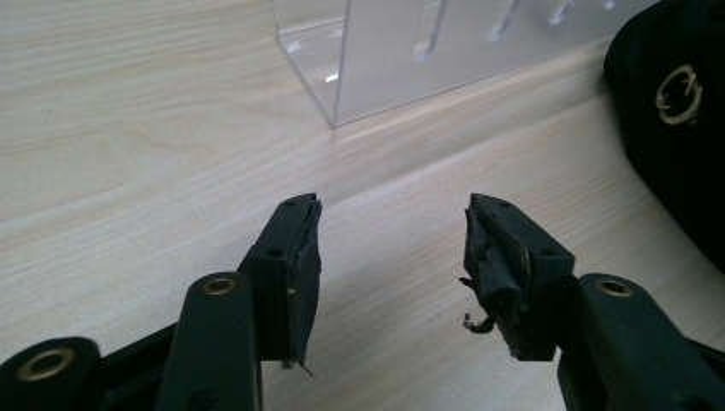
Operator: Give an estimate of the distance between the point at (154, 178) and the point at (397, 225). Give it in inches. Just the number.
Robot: 3.7
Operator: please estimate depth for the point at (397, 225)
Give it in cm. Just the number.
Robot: 14.6
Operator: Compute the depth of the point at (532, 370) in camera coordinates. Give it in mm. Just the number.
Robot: 128
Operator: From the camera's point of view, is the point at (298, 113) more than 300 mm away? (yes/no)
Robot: No
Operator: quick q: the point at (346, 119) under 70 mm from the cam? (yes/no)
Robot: No
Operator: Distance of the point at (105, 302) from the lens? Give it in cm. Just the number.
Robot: 12.0
